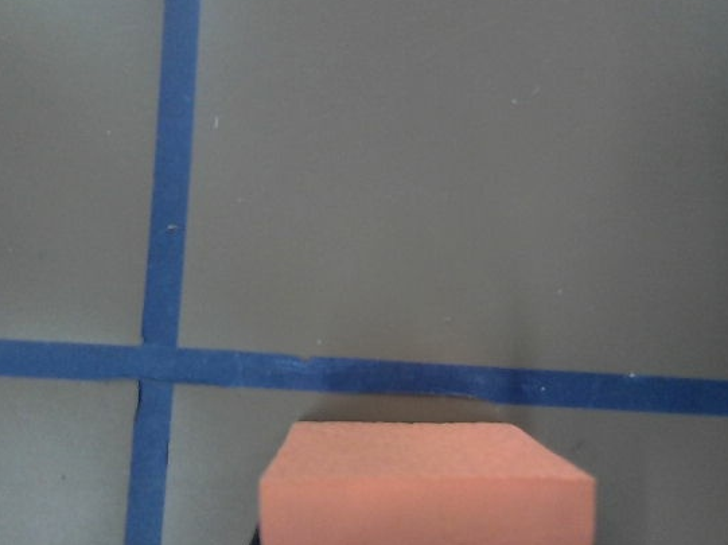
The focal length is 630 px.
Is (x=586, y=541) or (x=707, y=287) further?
(x=707, y=287)

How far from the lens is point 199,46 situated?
0.176 meters

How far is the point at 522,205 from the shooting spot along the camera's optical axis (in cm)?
17.3

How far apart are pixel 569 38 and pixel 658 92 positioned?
0.029 metres

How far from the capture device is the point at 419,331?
0.558 feet

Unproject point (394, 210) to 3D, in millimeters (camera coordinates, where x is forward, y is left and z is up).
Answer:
(173, -9, 17)

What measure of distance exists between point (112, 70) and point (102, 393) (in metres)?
0.090

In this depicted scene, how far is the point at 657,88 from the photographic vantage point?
0.578 ft

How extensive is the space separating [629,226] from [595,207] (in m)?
0.011

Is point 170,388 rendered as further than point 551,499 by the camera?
Yes

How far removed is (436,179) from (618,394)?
3.02 inches

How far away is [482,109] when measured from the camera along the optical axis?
0.575 feet

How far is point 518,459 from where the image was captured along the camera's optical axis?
125 millimetres

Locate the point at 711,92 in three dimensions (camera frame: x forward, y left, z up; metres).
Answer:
(0.176, -0.097, 0.050)

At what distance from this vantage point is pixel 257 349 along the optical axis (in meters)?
0.170

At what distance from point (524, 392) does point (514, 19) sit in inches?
4.08

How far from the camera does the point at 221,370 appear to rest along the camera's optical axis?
16.9cm

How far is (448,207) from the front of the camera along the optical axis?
17.3 centimetres

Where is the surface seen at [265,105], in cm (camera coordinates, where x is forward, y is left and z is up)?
(17.5, 2.7, 4.6)

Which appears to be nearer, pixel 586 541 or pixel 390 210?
pixel 586 541

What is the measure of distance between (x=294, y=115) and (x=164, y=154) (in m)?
0.037
